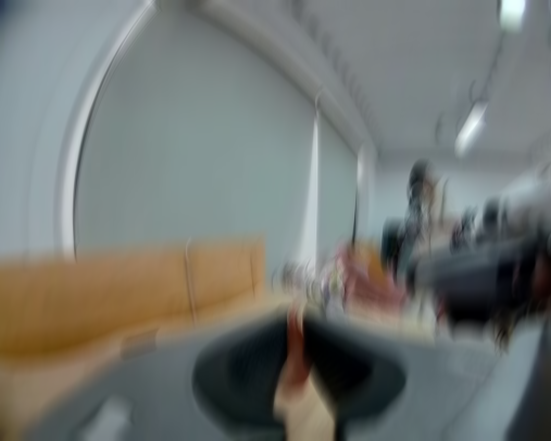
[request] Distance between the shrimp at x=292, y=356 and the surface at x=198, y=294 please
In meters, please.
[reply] 0.63
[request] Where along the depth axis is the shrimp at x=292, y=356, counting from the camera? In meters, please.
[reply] 0.09
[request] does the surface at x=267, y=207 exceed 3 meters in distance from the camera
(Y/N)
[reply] N
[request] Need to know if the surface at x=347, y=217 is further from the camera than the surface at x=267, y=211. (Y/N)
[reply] Y
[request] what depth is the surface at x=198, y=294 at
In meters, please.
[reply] 0.60
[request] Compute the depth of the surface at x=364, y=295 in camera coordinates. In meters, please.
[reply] 1.21
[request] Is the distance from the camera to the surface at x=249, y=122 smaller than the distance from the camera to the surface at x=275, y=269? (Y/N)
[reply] Y
